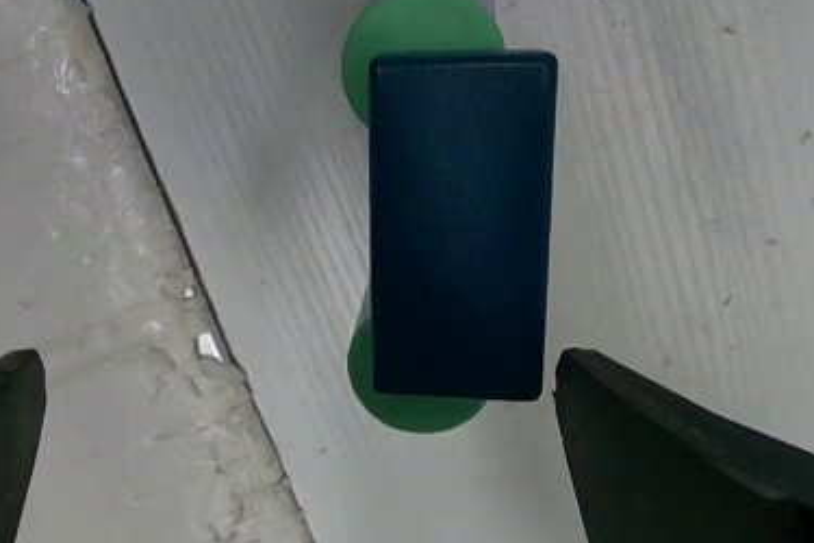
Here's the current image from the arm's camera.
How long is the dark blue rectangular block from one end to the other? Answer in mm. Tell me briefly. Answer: Approximately 58 mm.
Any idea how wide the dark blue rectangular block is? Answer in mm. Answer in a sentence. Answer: It measures about 29 mm.
